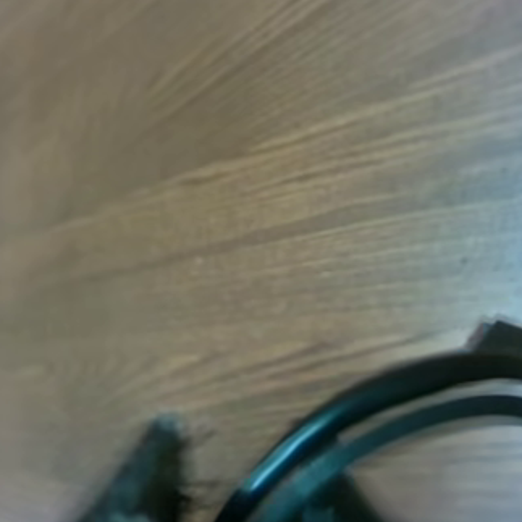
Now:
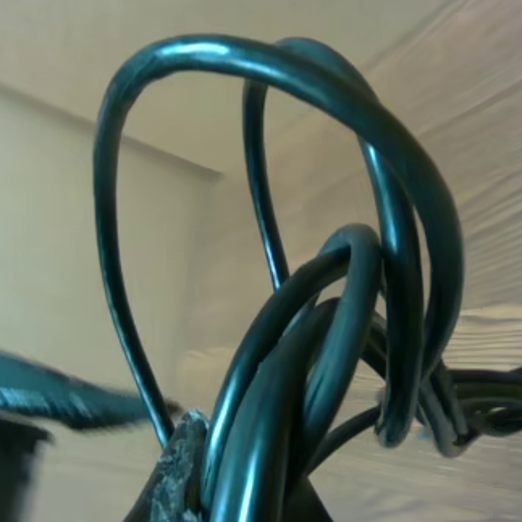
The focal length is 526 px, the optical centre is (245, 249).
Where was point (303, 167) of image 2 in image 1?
[27, 56]
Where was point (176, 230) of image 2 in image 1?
out of view
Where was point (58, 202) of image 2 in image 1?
out of view
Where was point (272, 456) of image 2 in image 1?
on the gripper
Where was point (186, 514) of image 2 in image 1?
on the gripper
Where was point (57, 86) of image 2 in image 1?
out of view
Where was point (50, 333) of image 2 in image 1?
out of view
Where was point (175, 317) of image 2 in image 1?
out of view
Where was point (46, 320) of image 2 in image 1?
out of view
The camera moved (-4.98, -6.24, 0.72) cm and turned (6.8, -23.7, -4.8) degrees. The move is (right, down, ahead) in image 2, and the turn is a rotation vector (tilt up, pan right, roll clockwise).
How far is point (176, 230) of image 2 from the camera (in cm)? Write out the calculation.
Same point in image 1: out of view, so can't triangulate
Depth by eye ~ 113.0 cm
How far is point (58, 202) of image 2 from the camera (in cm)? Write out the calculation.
Same point in image 1: out of view, so can't triangulate
Depth by eye ~ 102.1 cm
